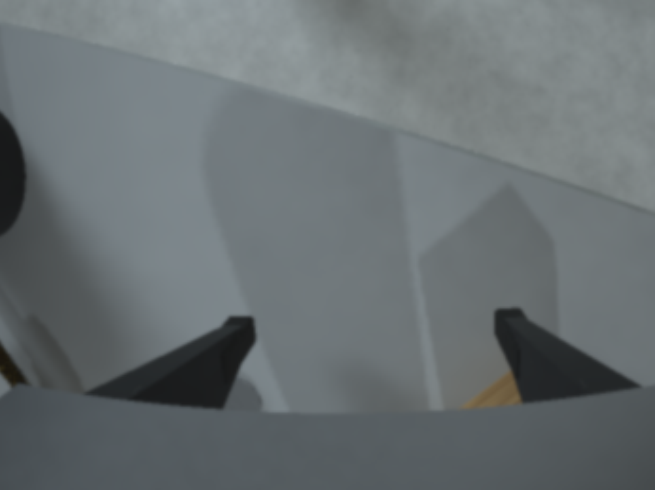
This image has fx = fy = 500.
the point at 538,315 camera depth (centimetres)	20
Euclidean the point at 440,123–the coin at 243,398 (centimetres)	67
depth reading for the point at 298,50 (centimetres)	79
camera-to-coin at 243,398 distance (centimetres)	22
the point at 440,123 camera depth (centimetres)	79
